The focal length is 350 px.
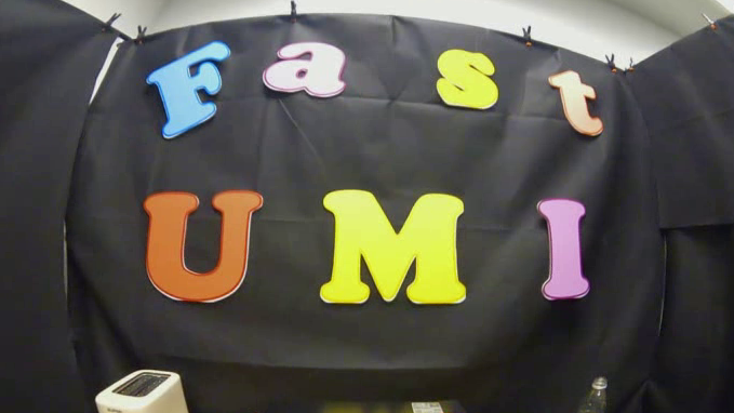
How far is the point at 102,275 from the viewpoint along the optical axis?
640mm

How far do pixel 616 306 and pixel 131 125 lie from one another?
1419 mm

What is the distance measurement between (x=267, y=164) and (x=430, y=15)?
2.655 feet

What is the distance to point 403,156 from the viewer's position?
847 millimetres

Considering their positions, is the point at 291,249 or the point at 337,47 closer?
the point at 291,249

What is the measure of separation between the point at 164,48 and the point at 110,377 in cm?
109.4

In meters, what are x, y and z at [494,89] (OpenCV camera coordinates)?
(0.376, -0.417, 0.943)

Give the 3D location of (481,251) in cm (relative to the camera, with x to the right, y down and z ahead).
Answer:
(27.0, 11.2, 77.5)

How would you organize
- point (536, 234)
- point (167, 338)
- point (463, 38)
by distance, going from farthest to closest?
1. point (463, 38)
2. point (536, 234)
3. point (167, 338)

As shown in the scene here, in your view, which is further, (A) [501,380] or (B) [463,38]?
(B) [463,38]

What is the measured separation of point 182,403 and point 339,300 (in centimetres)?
42.8

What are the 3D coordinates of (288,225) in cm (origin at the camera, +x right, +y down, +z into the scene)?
(-17.7, 4.5, 76.1)

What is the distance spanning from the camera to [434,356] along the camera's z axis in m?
0.68

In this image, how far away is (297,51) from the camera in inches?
35.04

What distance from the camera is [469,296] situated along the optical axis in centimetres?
72.8

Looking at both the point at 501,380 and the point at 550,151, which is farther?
the point at 550,151

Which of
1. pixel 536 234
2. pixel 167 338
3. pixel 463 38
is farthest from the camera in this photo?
pixel 463 38

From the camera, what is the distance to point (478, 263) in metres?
0.76

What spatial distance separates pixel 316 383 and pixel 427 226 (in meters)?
0.47

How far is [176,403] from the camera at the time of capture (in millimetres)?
483

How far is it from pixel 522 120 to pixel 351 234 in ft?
2.05

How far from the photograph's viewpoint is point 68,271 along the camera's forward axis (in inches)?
24.07

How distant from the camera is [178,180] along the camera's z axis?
2.513 ft
